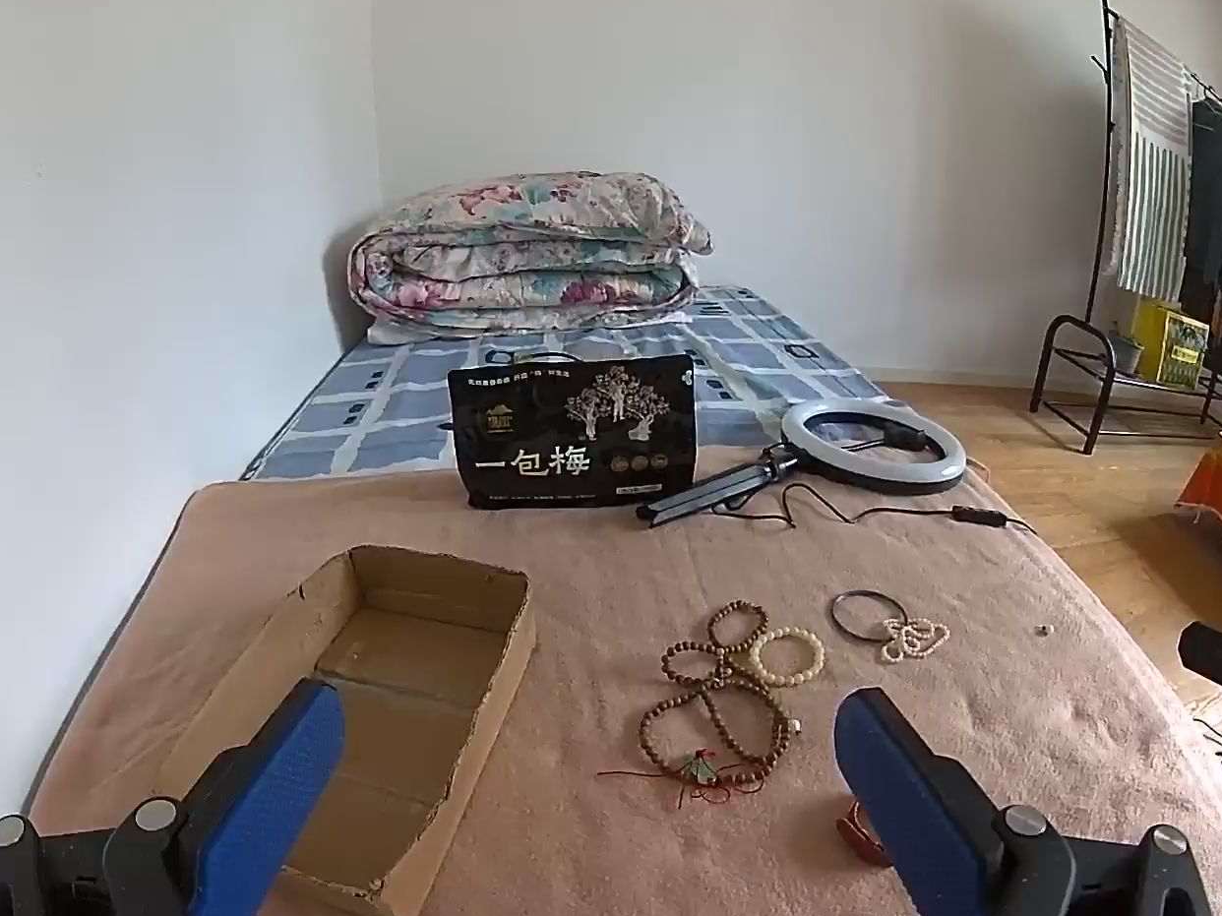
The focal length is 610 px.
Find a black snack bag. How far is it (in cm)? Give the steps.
Location: (545, 431)
Opposite edges: (454, 437), (695, 427)
Span in the image = sqrt((695 - 454)^2 + (437 - 427)^2) = 241 px
Physical span ≈ 23.6 cm
Distance from the camera = focal length * physical span / span in the image = 610 * 23.6 / 241 = 59.7 cm
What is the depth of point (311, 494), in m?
0.65
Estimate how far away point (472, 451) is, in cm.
58.9
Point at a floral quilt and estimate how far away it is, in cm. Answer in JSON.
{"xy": [534, 249], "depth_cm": 113.8}
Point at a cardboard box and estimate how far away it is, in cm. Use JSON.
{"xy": [420, 641], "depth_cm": 45.4}
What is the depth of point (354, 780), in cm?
34.2
